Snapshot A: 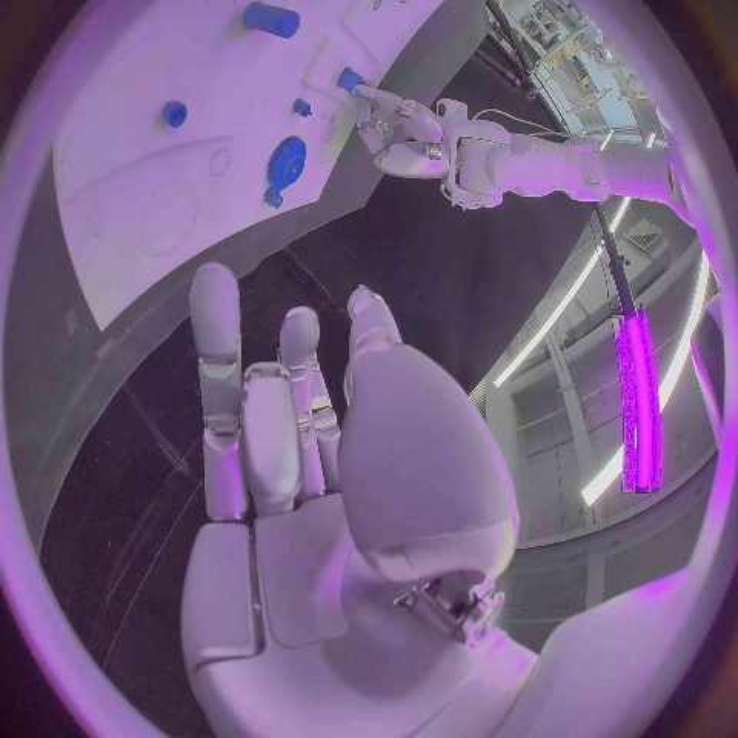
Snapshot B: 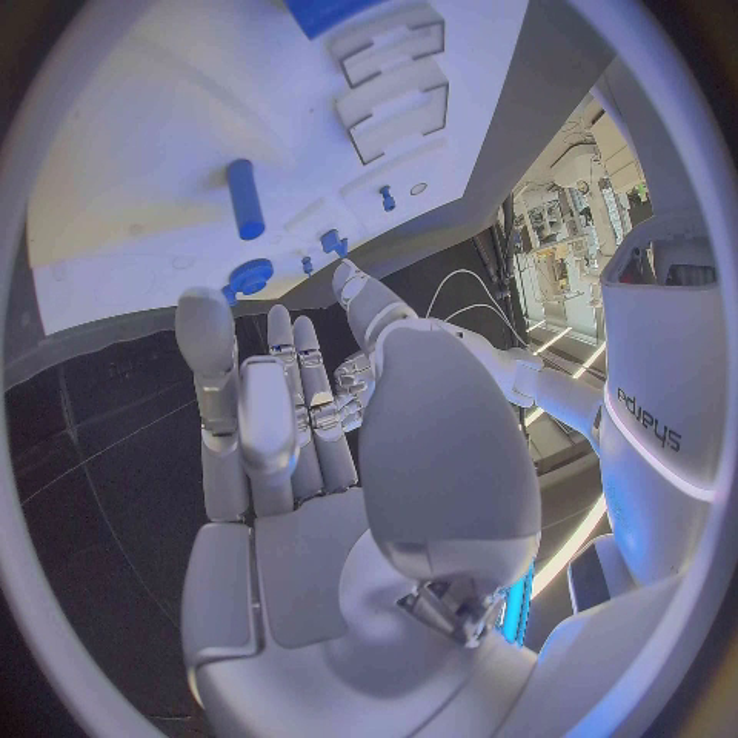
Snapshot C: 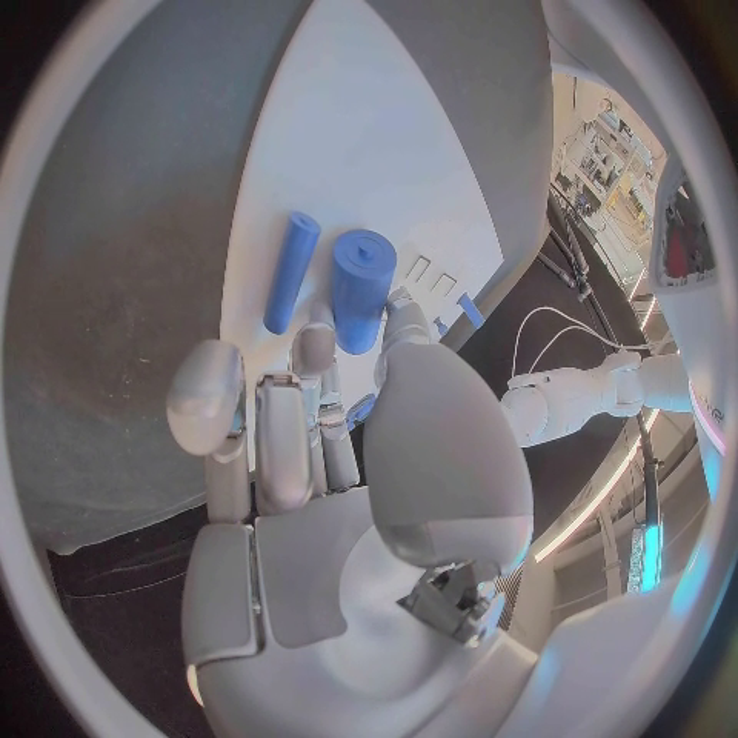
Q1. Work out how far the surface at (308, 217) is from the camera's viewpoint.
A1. 3.2 in

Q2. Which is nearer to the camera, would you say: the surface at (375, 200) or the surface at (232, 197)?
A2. The surface at (232, 197)

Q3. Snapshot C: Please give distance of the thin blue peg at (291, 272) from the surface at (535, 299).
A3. 32.3 in

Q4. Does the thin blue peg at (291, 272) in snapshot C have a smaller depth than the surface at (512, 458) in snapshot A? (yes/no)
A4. Yes

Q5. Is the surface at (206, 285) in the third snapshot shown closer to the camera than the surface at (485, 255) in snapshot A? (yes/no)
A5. Yes

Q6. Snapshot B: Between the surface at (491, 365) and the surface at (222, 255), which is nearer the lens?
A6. The surface at (222, 255)

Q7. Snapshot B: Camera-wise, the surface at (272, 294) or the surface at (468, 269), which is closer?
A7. The surface at (272, 294)

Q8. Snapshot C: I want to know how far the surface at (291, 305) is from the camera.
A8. 3.8 in

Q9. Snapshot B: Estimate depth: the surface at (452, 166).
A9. 7.5 in

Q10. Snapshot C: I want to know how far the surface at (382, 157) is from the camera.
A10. 3.2 in

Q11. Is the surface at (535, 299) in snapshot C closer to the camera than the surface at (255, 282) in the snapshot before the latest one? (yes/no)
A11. No

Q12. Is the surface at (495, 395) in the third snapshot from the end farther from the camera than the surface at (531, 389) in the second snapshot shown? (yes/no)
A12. Yes

